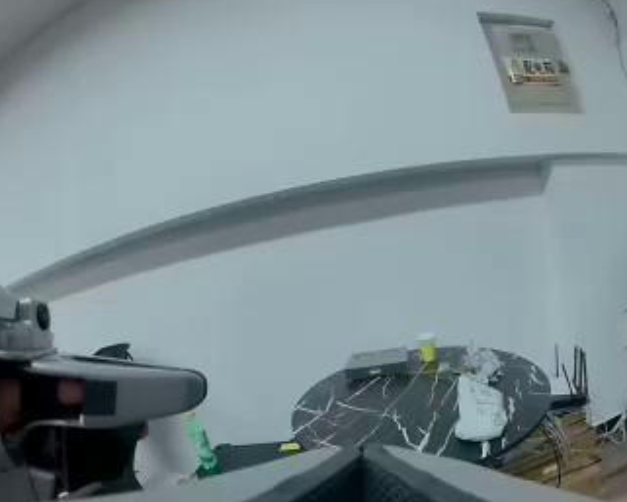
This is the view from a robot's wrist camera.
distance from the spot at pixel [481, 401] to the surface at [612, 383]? About 1.299 meters apart.
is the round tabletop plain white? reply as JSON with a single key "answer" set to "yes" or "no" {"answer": "no"}
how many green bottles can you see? just one
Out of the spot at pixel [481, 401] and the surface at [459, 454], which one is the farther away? The spot at pixel [481, 401] is further.
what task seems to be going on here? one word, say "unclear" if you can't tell unclear
